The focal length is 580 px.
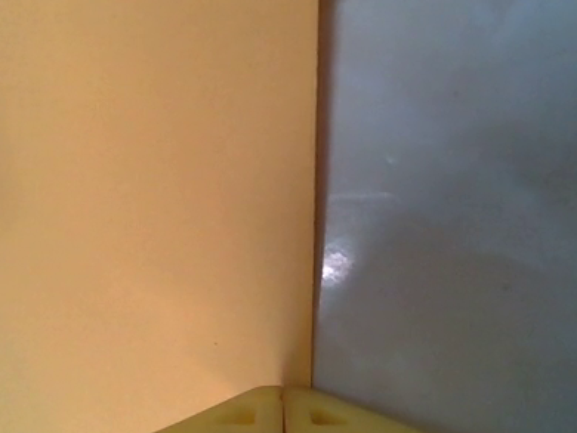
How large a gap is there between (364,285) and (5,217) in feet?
0.286

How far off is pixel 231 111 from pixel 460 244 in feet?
0.115

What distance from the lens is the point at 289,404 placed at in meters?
0.084

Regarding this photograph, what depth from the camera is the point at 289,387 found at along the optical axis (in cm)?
9.0

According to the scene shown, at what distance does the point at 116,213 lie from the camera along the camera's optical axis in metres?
0.102

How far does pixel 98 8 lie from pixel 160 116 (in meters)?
0.019

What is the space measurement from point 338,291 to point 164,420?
5.4 centimetres

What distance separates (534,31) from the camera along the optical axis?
0.056 meters

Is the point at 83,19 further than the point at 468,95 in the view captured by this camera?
Yes

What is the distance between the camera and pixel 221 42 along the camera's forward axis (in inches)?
3.02

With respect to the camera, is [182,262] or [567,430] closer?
[567,430]

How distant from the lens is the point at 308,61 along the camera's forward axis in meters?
0.070

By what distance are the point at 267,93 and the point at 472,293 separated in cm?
3.6

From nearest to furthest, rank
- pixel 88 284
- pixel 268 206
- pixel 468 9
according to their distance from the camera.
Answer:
1. pixel 468 9
2. pixel 268 206
3. pixel 88 284

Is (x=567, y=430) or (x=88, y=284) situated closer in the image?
(x=567, y=430)

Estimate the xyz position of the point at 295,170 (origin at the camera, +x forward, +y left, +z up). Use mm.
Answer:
(77, -1, 6)

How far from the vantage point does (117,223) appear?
0.336ft

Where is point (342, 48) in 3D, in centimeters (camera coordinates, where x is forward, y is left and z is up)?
(6.8, -0.6, 2.0)

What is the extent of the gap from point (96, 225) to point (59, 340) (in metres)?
0.037

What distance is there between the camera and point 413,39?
0.063m

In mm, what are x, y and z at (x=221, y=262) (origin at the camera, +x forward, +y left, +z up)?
(90, 10, -7)

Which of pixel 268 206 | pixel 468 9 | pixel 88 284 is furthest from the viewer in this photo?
pixel 88 284

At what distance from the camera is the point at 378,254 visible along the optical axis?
7.5cm
